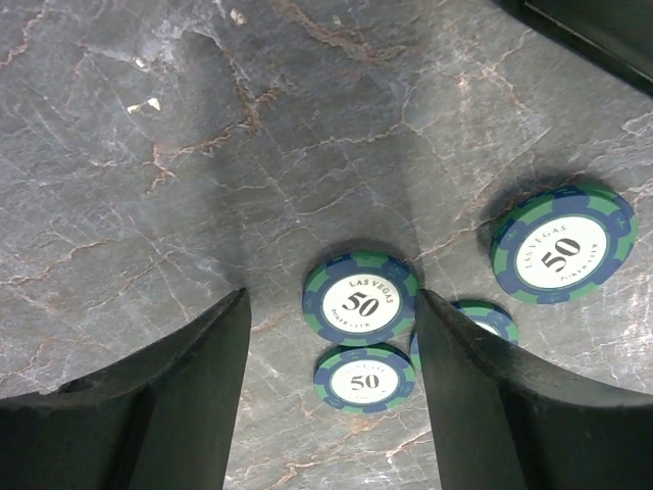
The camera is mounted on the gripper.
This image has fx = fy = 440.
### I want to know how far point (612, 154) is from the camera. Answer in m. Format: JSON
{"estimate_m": 0.122}

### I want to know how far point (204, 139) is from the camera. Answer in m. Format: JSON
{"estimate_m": 0.121}

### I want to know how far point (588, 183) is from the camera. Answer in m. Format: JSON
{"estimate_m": 0.127}

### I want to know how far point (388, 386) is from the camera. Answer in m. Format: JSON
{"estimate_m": 0.175}

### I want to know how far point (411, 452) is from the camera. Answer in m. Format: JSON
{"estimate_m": 0.206}

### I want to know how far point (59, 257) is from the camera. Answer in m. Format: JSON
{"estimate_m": 0.145}

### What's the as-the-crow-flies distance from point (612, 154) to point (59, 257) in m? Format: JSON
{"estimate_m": 0.172}

